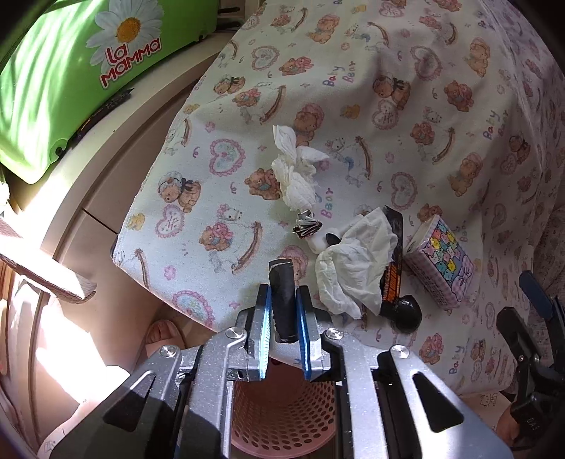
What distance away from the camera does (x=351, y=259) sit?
13.9 centimetres

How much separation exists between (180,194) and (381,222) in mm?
155

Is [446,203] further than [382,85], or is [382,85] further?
[446,203]

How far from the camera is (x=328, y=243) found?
155 millimetres

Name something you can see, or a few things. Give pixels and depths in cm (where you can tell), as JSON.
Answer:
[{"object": "crumpled white tissue", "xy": [352, 268], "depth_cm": 13.9}, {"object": "pink perforated basket", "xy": [282, 417], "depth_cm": 38.8}, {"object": "small folded foil scrap", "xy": [307, 226], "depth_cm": 15.4}, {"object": "tissue pack", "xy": [439, 263], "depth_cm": 14.2}, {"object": "wrapper", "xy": [282, 300], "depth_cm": 11.8}, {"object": "green tub", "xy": [70, 106]}]

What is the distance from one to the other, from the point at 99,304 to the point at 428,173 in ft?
1.513

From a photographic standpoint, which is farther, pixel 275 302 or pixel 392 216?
pixel 392 216

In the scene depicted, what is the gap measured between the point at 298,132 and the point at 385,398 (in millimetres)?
194

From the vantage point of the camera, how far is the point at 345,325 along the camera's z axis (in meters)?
0.146

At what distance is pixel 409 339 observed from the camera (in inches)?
5.77

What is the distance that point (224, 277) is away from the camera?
14.9cm

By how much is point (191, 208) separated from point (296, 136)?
10.7 centimetres

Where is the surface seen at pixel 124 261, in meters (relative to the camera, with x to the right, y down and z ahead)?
(-0.125, 0.020, 0.141)

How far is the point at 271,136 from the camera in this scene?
17.8 cm

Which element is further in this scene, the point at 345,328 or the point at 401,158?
the point at 401,158

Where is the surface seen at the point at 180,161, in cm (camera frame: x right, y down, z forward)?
(-8.6, -6.3, 16.4)

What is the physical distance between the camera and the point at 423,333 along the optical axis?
5.89 inches

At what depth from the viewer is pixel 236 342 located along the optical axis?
0.074 m
